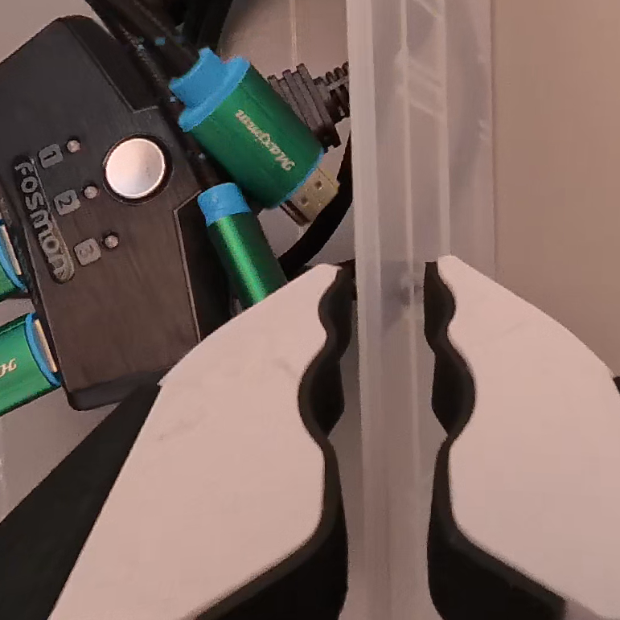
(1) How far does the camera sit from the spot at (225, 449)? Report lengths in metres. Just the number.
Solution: 0.086
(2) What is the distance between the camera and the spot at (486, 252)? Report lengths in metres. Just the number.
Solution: 0.194
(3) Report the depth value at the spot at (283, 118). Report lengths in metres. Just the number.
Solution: 0.142
